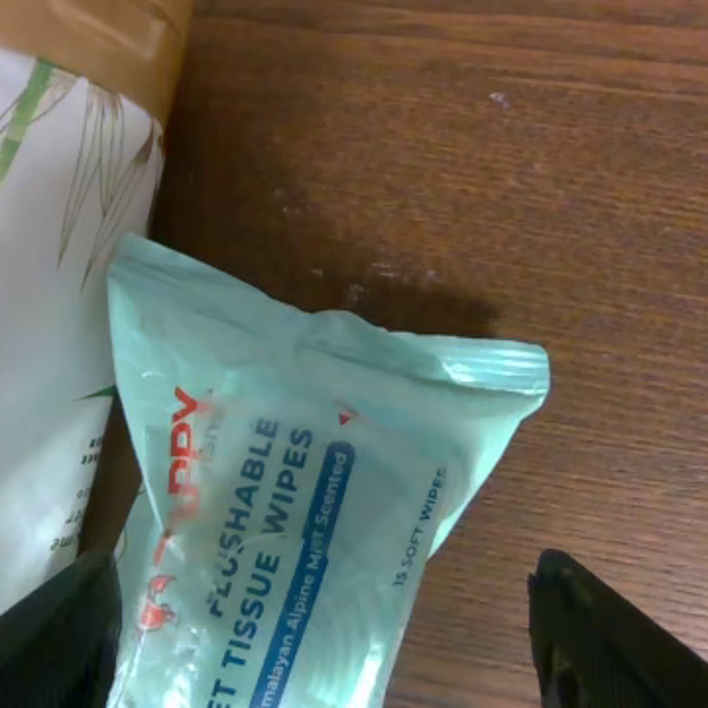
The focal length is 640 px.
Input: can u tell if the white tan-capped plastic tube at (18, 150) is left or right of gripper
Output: Left, that's it.
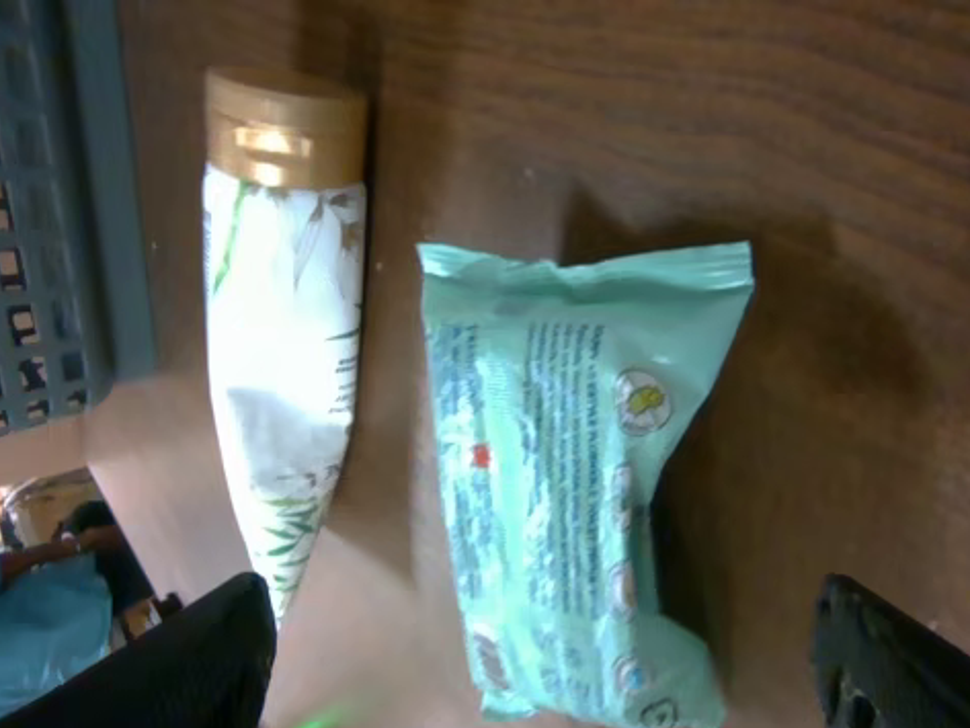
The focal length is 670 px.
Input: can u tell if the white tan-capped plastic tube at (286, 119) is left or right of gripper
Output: Left, that's it.
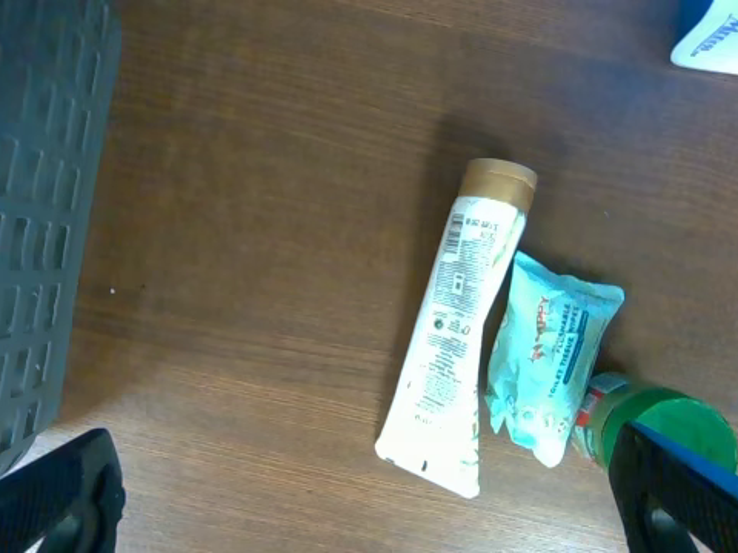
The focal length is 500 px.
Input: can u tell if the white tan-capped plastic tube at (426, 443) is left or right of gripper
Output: Right, that's it.
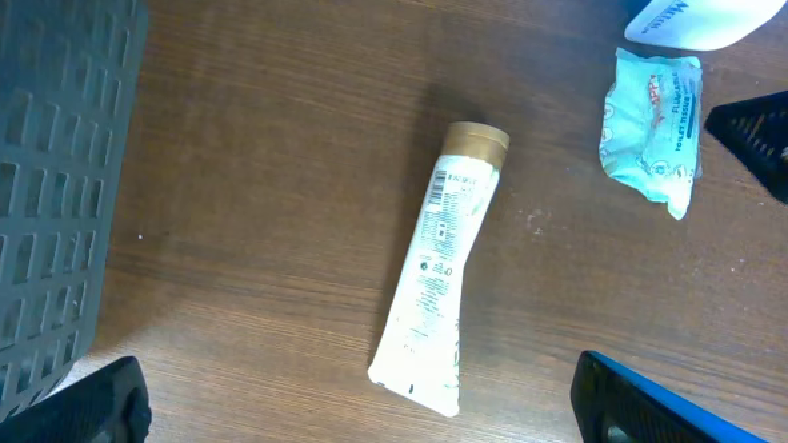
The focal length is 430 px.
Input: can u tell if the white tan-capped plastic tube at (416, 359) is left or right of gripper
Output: Right, that's it.
